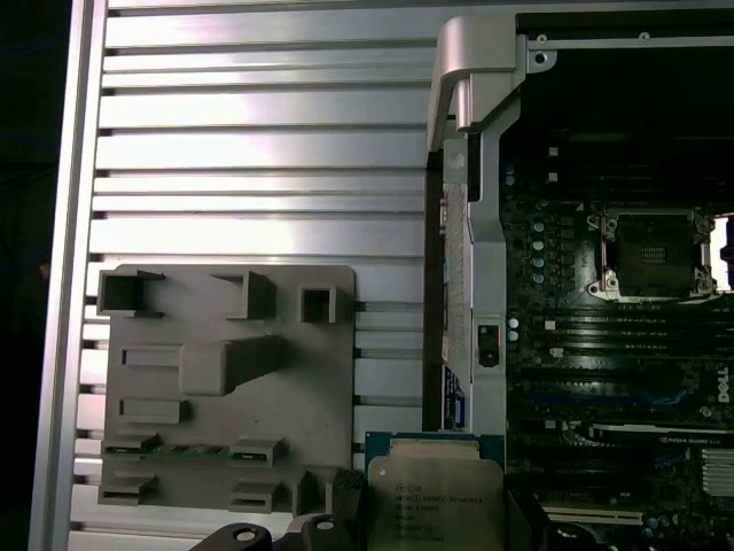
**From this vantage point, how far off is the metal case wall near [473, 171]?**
240 mm.

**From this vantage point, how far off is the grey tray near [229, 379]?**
257 mm.

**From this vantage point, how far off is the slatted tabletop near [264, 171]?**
409 mm.

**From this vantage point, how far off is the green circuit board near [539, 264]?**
354 mm.

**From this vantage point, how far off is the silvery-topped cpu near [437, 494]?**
127 mm.

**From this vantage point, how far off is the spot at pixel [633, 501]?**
339 mm.

